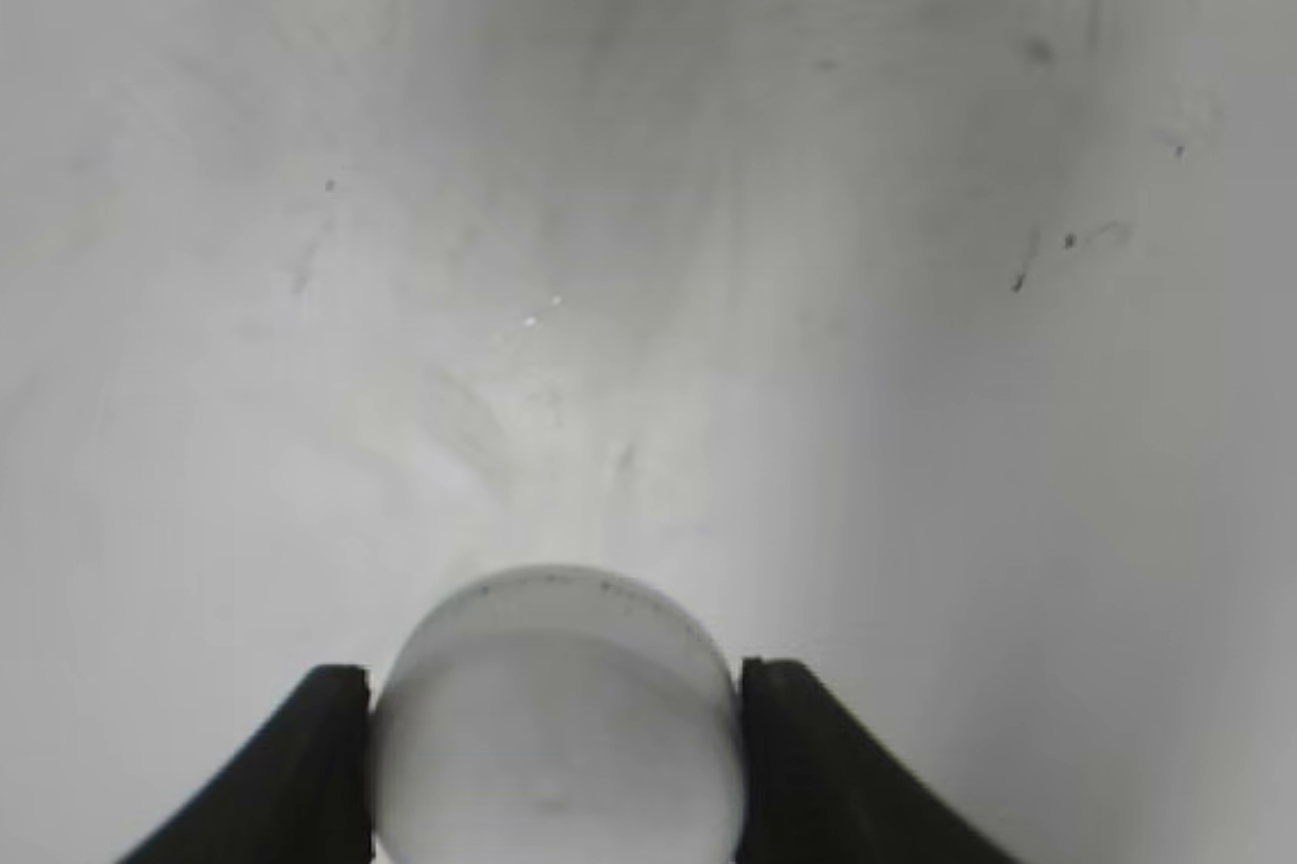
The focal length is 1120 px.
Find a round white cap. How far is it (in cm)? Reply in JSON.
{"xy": [557, 782], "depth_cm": 11.1}
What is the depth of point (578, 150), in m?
0.18
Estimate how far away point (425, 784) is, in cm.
11.2
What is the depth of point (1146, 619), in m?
0.21
